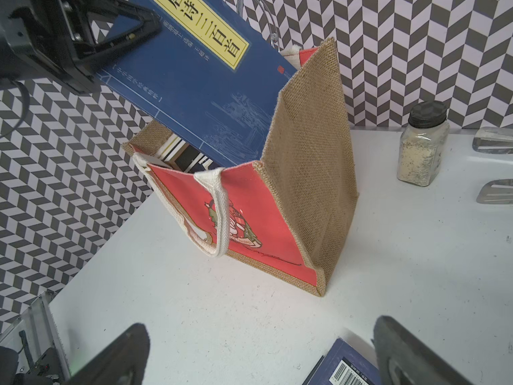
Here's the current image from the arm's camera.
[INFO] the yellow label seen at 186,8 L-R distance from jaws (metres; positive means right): -0.059
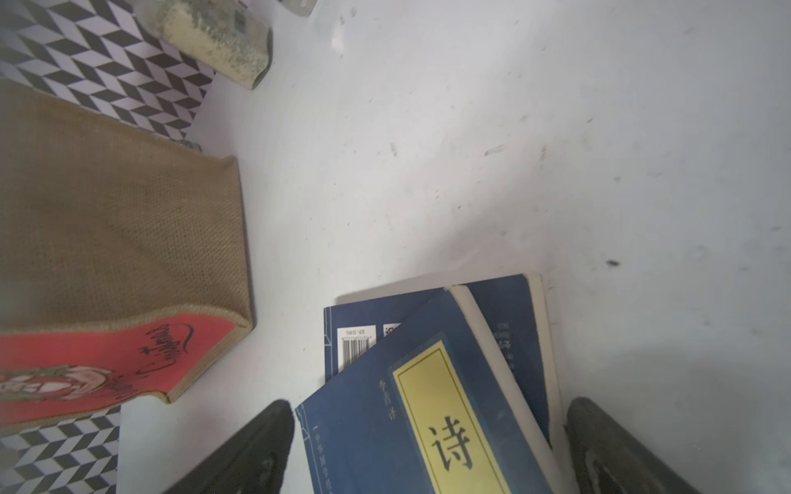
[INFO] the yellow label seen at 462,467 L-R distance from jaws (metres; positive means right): 0.018
